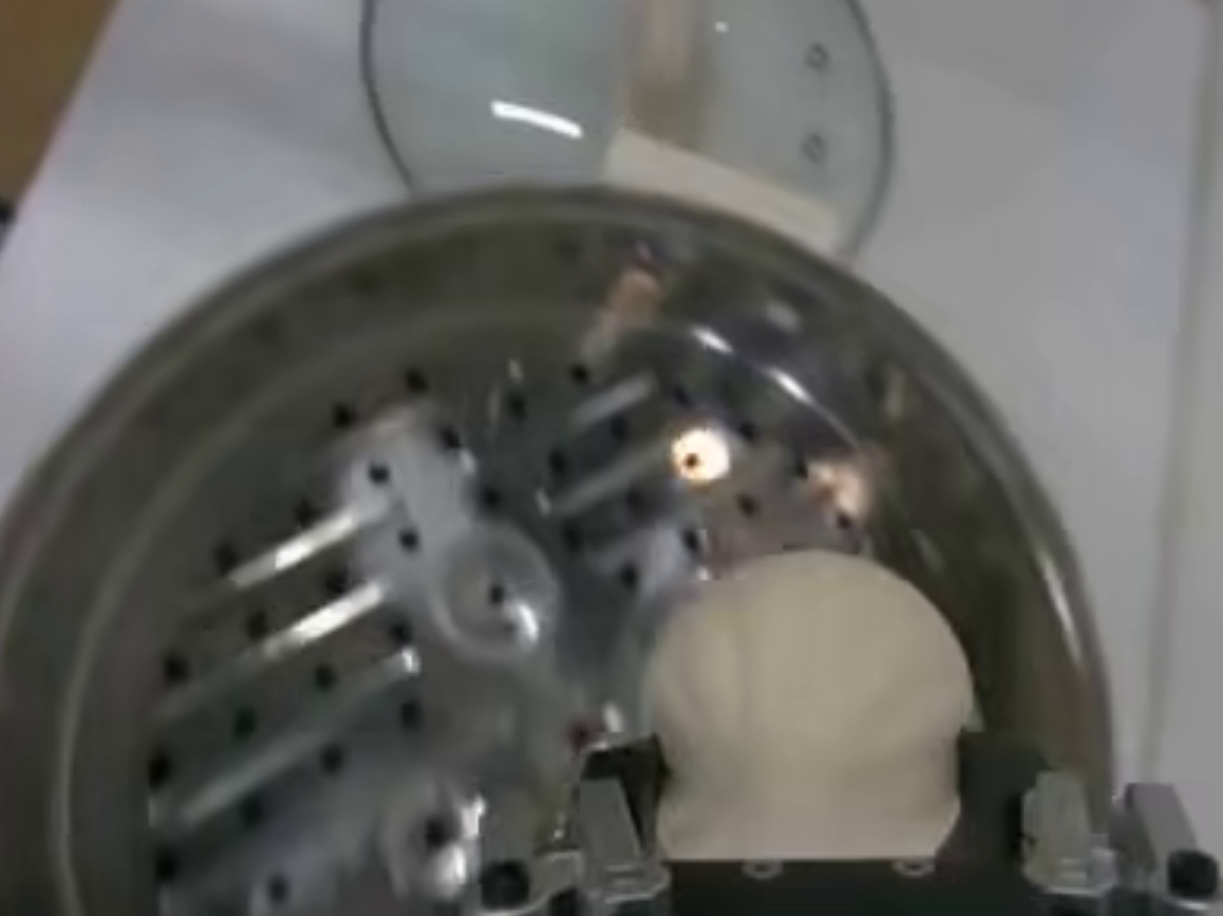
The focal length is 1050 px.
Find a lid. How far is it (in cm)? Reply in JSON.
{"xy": [584, 42], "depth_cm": 54.5}
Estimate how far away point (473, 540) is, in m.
0.331
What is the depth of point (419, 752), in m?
0.314
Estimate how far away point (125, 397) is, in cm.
24.5
